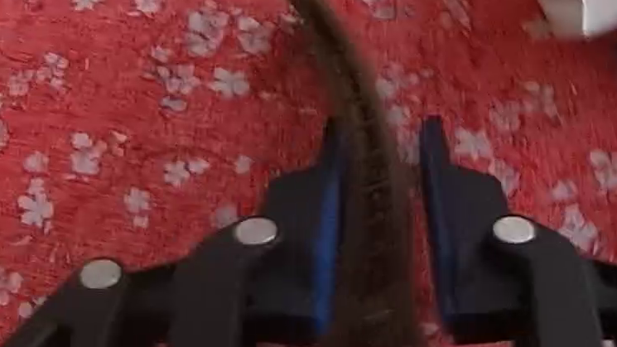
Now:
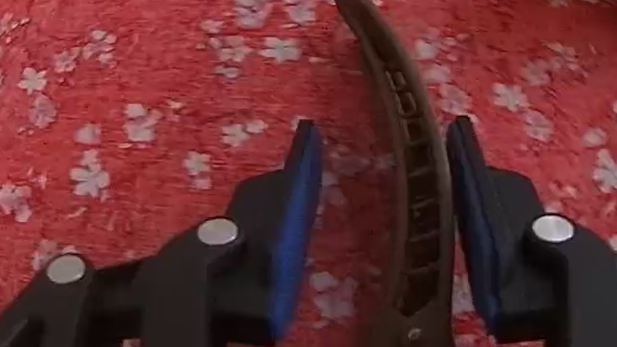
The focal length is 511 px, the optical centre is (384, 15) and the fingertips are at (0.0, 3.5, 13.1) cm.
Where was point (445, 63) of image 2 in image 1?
[406, 104]
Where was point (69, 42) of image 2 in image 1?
[25, 64]
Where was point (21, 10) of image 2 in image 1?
out of view
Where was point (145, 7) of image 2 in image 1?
[98, 29]
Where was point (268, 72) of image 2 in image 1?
[215, 107]
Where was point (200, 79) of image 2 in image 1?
[146, 112]
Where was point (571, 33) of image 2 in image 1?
[549, 71]
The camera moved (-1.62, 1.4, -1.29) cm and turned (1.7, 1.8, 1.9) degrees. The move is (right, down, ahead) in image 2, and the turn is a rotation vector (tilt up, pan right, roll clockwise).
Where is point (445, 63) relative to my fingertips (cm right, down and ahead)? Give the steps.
Match in image 1: (406, 104)
Lens distortion: small
Corrected for the turn = (406, 104) rotated by (-1.7, -1.8, -1.9) degrees = (393, 119)
Disparity in y = 119 - 63 = 56 px
Pixels from centre = 119 - 15 = 104 px
Depth = (focal length * move down - pixels from centre * move ahead) / disparity = (511 * 1.4 - 104 * (-1.29)) / 56 = (715.4 - (-134.16)) / 56 = 849.56 / 56 = 15.2 cm
Right of the camera = (x - centre x) * depth / focal length = (445 - 384) * 15.2 / 511 = 1.8 cm
Down from the camera = (y - centre y) * depth / focal length = (63 - 15) * 15.2 / 511 = 1.4 cm
From the fingertips = (right, down, depth) - fingertips = (1.8, 1.4, 15.2) - (0.0, 3.5, 13.1) = (1.8, -2.1, 2.1) cm
Would closing now pinch that exact spot? no
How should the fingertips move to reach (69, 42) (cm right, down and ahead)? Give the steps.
Match in image 1: (25, 64)
Lens distortion: too large to triangulate
Depth by eye ~ 13.8 cm
Right of the camera ~ -9.8 cm
Down from the camera ~ 0.9 cm
From the fingertips = (right, down, depth) - fingertips = (-9.8, 0.9, 13.8) - (0.0, 3.5, 13.1) = (-9.8, -2.6, 0.7) cm
Would closing now pinch that exact spot? no
